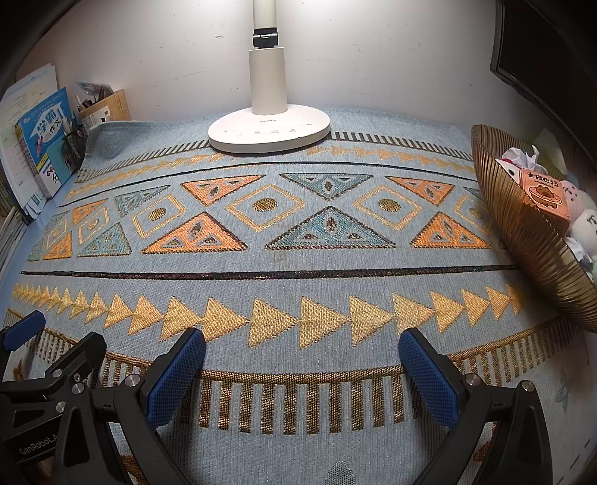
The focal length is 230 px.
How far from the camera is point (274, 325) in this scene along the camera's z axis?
0.114m

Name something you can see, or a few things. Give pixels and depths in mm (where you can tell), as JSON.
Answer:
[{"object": "white desk lamp", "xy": [269, 127], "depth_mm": 227}, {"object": "orange box", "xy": [545, 194]}, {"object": "dark monitor", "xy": [549, 49]}, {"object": "ribbed golden basket", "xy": [522, 231]}]

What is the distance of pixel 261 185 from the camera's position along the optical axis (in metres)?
0.184

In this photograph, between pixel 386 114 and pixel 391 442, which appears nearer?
pixel 391 442

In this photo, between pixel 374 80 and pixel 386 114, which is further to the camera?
pixel 386 114

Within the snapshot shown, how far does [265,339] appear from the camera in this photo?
0.362ft

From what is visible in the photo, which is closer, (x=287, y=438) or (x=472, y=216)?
(x=287, y=438)

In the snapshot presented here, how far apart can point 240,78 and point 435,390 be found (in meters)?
0.416

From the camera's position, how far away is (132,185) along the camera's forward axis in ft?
0.666

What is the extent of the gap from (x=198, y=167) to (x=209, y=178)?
0.032m

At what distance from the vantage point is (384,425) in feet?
0.273

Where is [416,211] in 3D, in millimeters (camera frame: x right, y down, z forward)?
(94, -44, 167)

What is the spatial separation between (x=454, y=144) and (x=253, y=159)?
30.6cm

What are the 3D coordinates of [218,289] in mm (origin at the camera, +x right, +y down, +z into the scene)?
(-48, 14, 127)

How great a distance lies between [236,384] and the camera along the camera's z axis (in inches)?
3.79

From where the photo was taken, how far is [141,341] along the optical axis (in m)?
0.106

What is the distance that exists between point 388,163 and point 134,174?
0.302 m

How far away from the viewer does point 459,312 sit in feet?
0.378
